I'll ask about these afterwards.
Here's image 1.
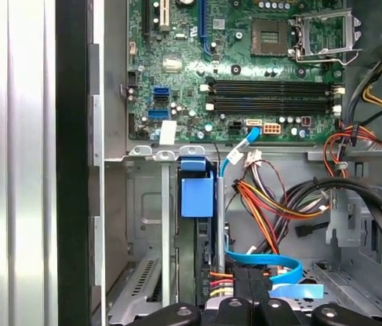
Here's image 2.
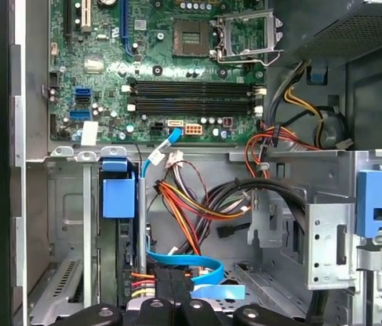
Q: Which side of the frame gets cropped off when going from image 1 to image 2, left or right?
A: Left
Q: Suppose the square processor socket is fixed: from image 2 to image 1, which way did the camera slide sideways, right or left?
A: Left
